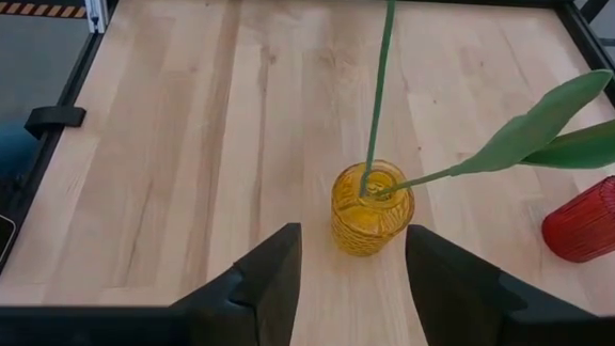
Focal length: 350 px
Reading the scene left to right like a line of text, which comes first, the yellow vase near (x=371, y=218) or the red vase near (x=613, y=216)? The yellow vase
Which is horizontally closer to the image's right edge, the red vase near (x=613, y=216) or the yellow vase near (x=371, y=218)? The red vase
